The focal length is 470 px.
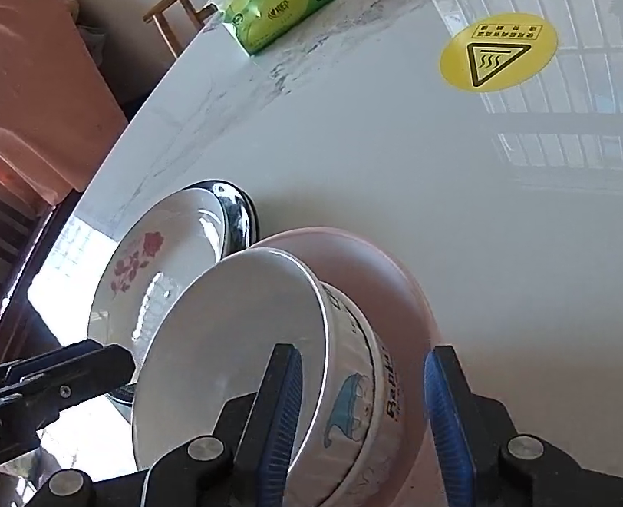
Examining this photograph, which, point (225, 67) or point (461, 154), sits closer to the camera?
point (461, 154)

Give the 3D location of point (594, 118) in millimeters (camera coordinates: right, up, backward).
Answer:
(170, 81, -240)

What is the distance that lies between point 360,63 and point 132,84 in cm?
250.2

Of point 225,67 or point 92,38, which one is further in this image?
point 92,38

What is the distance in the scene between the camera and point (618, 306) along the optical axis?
187 millimetres

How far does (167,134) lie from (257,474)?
1.892 ft

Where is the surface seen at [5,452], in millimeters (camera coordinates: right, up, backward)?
(-108, -69, -129)

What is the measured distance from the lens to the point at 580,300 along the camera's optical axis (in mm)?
201

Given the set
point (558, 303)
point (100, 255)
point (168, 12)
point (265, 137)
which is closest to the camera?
point (558, 303)

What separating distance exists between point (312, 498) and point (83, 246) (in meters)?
0.555

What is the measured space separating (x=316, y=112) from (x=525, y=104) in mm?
190

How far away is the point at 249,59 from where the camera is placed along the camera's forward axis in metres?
0.563

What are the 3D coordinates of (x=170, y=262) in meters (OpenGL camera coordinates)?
(-0.121, -0.008, -0.394)

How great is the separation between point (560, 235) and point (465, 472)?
0.613 ft

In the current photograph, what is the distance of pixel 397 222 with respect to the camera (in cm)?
29.2

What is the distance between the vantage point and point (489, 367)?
21.3 centimetres

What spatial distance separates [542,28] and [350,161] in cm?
18.7

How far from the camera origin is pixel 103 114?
6.912ft

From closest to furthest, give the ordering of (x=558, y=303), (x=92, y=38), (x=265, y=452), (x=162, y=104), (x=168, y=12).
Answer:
(x=265, y=452), (x=558, y=303), (x=162, y=104), (x=168, y=12), (x=92, y=38)

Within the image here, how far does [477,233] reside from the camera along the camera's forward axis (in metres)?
0.254

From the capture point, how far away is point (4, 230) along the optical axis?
7.909 ft

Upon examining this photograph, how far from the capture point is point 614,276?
19.5cm

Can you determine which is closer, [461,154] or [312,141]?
[461,154]
